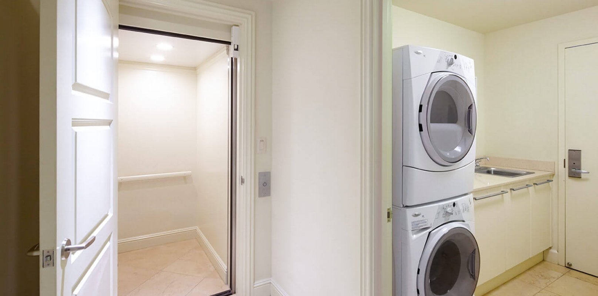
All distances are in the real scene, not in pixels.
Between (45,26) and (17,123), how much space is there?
1.97 feet

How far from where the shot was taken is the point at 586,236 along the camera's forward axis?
265 centimetres

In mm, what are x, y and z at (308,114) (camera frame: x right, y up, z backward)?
(58, 203, -1700)

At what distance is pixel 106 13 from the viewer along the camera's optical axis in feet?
4.38

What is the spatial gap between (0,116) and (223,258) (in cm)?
196

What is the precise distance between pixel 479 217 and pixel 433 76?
3.92 feet

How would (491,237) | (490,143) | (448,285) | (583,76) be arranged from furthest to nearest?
(490,143), (583,76), (491,237), (448,285)

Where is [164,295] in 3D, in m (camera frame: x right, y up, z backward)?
(-1.09, -1.20, -2.28)

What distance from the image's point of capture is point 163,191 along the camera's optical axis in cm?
334

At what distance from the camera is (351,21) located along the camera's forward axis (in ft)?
4.47

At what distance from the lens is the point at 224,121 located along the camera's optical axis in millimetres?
2535

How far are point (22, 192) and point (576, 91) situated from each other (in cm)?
417

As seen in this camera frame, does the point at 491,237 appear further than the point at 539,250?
No

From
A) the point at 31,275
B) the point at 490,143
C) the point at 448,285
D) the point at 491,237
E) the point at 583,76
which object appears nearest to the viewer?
the point at 31,275

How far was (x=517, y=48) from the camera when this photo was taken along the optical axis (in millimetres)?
3096

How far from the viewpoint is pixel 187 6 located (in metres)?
1.82

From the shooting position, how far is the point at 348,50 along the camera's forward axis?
138 cm

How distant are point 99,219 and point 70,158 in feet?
1.52

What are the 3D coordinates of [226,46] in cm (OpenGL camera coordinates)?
(-59, 82, -228)

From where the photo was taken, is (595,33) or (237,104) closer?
(237,104)

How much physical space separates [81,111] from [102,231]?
1.92 ft

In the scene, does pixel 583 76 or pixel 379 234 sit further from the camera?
pixel 583 76

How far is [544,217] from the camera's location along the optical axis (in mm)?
2764
